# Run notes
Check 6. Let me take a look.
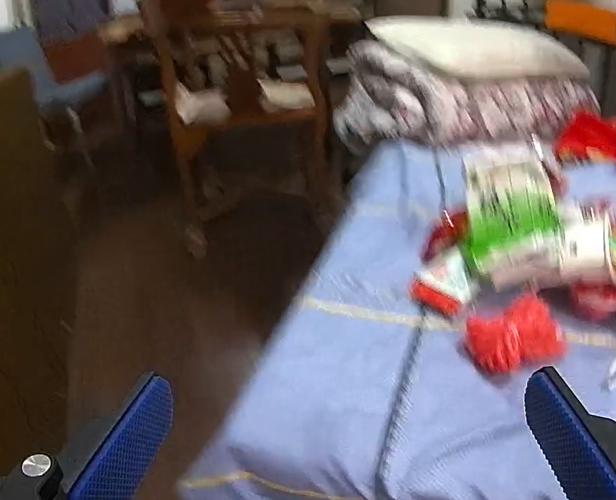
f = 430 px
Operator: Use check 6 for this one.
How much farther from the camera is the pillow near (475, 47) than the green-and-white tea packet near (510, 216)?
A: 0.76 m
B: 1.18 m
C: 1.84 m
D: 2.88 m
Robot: A: 0.76 m
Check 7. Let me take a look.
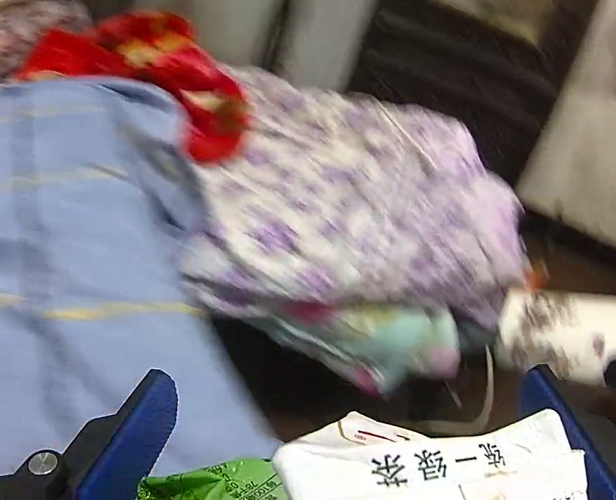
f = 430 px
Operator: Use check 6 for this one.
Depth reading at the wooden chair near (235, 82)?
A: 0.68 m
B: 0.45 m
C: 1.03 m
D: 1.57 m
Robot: C: 1.03 m
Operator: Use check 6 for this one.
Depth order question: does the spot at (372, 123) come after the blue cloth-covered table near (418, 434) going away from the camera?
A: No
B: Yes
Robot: B: Yes
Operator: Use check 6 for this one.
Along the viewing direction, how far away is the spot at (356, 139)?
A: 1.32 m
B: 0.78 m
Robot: A: 1.32 m
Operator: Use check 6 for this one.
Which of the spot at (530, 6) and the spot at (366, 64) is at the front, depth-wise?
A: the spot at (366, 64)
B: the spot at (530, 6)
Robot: A: the spot at (366, 64)
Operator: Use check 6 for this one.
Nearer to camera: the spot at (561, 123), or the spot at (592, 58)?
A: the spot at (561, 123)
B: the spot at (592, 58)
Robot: A: the spot at (561, 123)
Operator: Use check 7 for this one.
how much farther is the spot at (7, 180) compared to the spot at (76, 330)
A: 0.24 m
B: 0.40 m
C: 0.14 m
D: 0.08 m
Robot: D: 0.08 m
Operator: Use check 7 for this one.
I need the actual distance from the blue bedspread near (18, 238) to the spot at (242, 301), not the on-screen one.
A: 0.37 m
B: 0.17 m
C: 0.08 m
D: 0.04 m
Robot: A: 0.37 m
